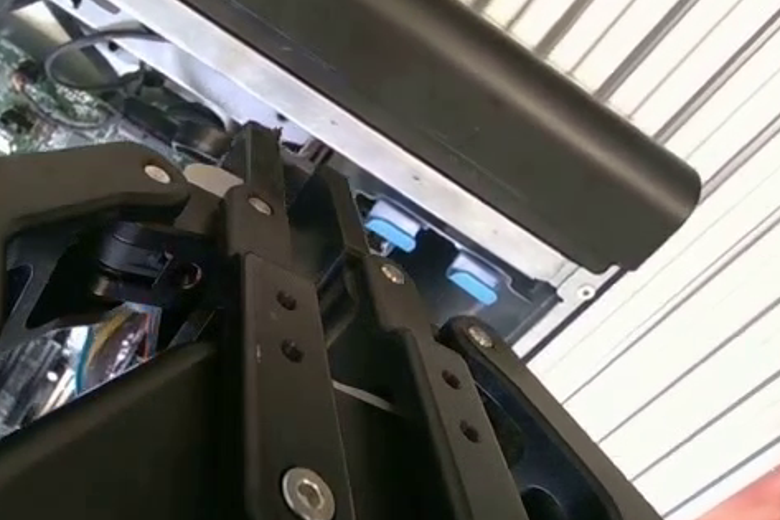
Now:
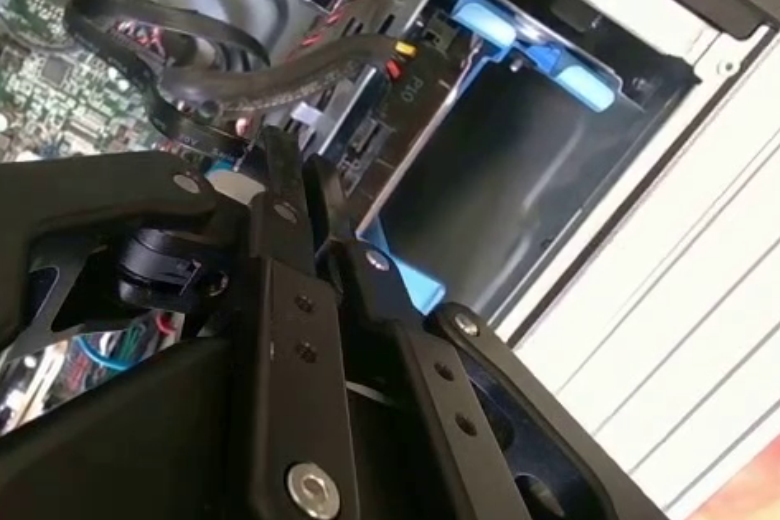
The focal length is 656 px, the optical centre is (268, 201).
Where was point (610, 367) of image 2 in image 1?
hidden
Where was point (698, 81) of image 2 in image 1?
[560, 300]
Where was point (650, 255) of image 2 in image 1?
[607, 334]
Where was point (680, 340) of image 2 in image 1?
[631, 408]
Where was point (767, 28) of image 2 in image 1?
[617, 268]
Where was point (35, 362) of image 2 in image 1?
[56, 376]
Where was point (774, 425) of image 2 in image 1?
[717, 486]
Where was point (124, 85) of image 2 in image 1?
hidden
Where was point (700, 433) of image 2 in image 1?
[646, 486]
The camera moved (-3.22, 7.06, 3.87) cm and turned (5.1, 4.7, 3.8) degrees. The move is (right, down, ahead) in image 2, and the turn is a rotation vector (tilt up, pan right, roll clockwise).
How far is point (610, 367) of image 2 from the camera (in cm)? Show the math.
Match in image 1: hidden, so can't triangulate
Depth ≈ 37.3 cm
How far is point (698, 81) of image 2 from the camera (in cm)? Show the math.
Match in image 1: (560, 300)
Lens distortion: small
Without the rotation = (560, 300) rotated by (-5.1, -4.7, -3.8) degrees = (509, 339)
Shift in y = 339 − 81 = 258 px
Pixels from centre = 339 − 201 = 138 px
Depth = (focal length × move down − pixels from centre × move ahead) / shift = (656 × 7.06 − 138 × 3.87) / 258 = (4631.36 − 534.06) / 258 = 4097.3 / 258 = 15.9 cm
